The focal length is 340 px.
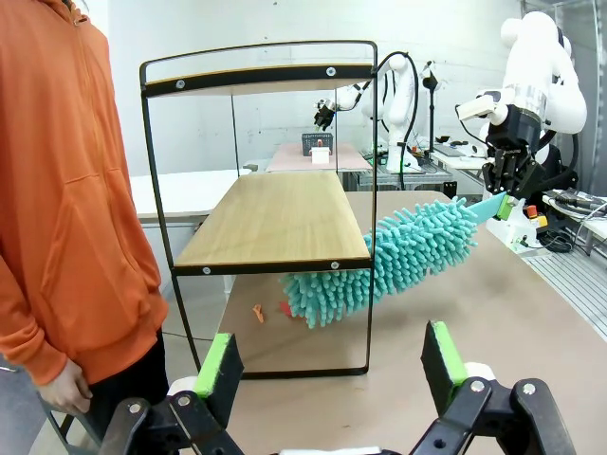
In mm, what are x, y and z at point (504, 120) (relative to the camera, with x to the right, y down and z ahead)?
(291, -187, 436)

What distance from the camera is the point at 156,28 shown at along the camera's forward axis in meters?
1.950

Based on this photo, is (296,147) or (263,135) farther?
(263,135)

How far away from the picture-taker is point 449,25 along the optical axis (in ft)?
8.917

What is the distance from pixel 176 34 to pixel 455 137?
111.13 inches

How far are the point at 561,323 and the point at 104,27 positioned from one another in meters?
2.162

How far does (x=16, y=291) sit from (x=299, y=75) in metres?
0.407

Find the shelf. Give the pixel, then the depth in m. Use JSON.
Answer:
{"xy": [276, 217], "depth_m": 0.438}

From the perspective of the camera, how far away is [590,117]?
7.080ft

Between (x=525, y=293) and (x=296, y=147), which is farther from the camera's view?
(x=296, y=147)

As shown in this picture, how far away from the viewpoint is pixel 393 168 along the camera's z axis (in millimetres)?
2007

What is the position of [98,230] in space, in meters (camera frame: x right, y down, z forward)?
(-0.301, -0.020, 0.422)

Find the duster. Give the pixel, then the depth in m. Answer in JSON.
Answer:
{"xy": [389, 261], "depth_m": 0.401}

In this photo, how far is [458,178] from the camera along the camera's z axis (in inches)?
77.60

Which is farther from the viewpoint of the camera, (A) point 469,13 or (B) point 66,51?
(A) point 469,13

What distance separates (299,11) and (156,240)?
2.462 metres

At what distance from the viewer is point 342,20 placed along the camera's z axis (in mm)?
2746

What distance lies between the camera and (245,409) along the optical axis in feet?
1.150

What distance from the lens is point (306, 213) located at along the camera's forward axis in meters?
0.448
